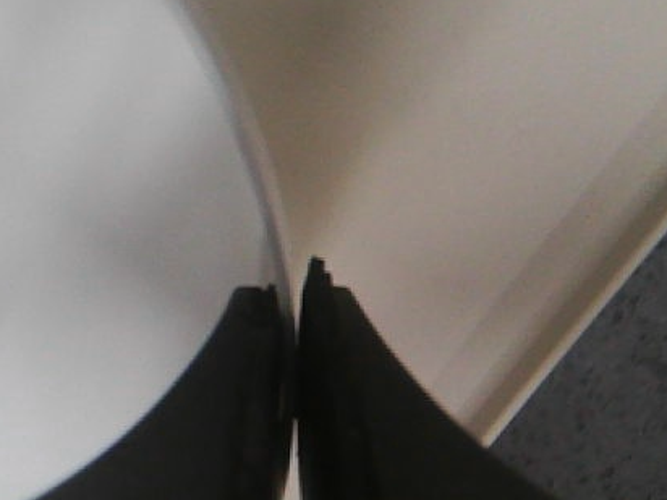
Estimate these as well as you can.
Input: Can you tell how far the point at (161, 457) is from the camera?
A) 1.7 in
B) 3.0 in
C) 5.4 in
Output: B) 3.0 in
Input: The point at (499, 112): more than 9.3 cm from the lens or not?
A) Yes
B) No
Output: A) Yes
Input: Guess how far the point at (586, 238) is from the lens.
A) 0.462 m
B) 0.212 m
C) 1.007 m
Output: B) 0.212 m
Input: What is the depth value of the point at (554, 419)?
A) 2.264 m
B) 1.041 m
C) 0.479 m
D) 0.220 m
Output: D) 0.220 m
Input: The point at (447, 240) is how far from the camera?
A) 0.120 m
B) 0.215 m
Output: B) 0.215 m
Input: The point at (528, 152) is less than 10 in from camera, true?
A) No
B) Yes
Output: B) Yes
